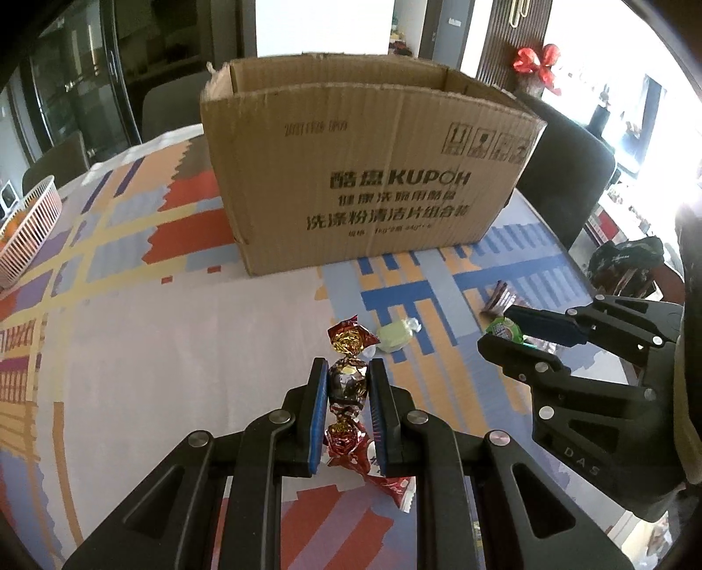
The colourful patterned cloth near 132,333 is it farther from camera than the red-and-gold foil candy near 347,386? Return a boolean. true
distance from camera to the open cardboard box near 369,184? 15.9cm
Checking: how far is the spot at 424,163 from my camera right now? 15.1cm
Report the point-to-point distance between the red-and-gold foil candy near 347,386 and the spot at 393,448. 4.2cm
